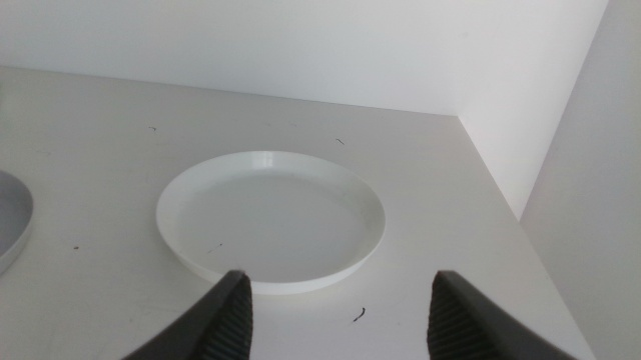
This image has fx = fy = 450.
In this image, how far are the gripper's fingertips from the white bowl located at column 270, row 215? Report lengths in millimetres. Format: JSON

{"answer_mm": 279}

